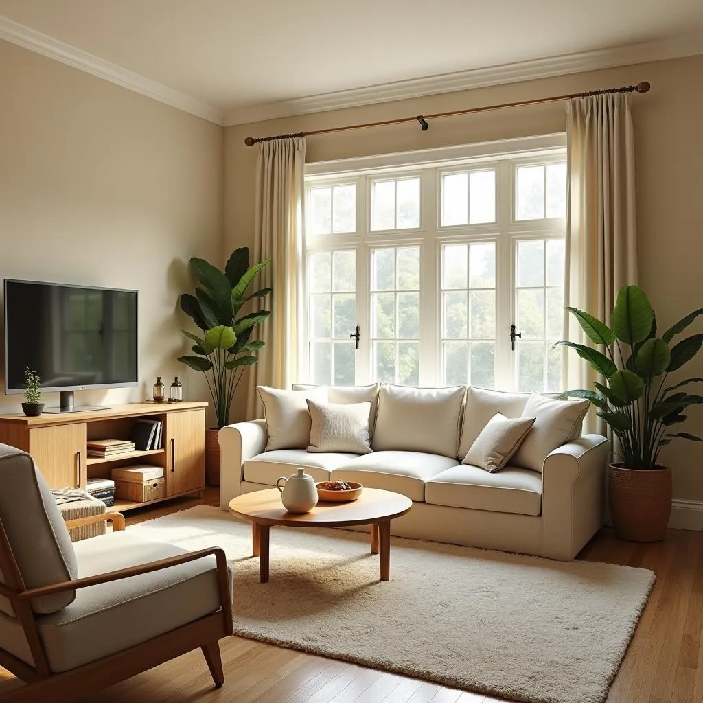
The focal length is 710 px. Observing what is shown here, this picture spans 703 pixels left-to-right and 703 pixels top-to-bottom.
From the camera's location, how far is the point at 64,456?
169 inches

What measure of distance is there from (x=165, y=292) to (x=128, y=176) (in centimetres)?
93

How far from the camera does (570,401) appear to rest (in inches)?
172

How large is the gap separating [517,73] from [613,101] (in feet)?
2.37

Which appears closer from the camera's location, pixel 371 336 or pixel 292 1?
pixel 292 1

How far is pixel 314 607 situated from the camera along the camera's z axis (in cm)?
314

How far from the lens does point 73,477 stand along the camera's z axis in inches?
171

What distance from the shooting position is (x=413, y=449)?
189 inches

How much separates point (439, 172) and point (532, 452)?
7.58 ft

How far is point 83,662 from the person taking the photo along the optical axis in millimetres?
2045

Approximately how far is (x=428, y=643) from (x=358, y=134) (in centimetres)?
403

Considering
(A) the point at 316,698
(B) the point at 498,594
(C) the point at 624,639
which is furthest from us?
(B) the point at 498,594

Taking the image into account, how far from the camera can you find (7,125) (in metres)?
4.37

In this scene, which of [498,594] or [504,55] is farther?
[504,55]

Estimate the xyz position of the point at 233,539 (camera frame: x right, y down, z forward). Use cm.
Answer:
(-70, 112, 421)

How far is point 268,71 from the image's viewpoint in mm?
5152

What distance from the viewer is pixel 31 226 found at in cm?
450

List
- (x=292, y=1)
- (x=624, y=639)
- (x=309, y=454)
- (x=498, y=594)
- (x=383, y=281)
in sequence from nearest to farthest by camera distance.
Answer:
(x=624, y=639) → (x=498, y=594) → (x=292, y=1) → (x=309, y=454) → (x=383, y=281)

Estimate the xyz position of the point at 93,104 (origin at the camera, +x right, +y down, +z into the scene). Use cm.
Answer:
(-181, -174, 496)

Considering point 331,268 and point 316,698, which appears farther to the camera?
point 331,268

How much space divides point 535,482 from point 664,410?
903 mm

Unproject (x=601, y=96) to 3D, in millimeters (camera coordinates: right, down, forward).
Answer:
(1661, -1693, 4680)

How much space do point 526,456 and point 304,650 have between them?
2029mm
